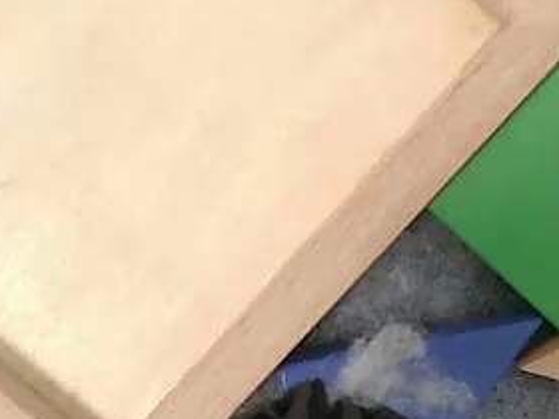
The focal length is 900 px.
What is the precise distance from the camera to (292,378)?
16.2 centimetres

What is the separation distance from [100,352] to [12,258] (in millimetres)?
23

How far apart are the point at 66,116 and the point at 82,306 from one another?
0.110 feet

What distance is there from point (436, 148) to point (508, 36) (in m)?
0.023

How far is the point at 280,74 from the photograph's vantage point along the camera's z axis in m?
0.160

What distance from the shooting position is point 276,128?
0.161 meters

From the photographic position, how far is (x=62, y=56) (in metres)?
0.163

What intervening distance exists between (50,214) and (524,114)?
3.36 inches

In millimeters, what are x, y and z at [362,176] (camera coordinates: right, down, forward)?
(15, -6, 163)

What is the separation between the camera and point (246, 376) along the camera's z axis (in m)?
0.164

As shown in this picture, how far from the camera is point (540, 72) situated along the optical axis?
0.152 meters

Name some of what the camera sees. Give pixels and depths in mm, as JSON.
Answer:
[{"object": "tray", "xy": [332, 260], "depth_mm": 163}, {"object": "dark blue triangle", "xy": [450, 370], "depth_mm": 157}]

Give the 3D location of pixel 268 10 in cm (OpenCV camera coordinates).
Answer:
(-0.2, -3.4, 15.9)

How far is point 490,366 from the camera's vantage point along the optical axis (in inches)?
6.18

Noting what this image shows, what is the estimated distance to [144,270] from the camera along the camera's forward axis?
0.541 feet
